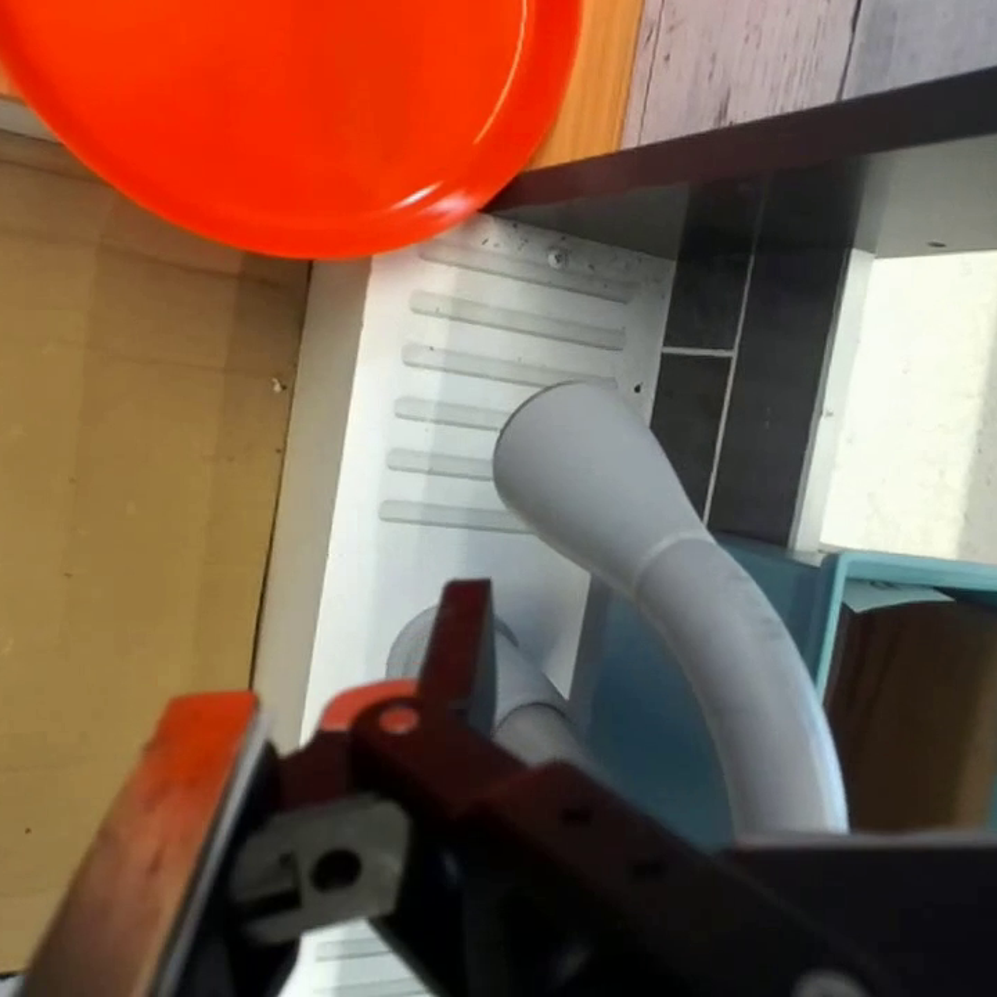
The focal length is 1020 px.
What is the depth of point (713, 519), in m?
0.357
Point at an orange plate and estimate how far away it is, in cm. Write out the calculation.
Position in the image: (315, 126)
Opposite edges: (51, 128), (549, 128)
Size in pixels = 549 - 51 = 498 px
True size ~ 14.8 cm
Distance from the camera = focal length * true size / size in pixels = 1020 * 14.8 / 498 = 30.3 cm
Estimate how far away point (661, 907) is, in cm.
7.8
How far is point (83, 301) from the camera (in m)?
0.386
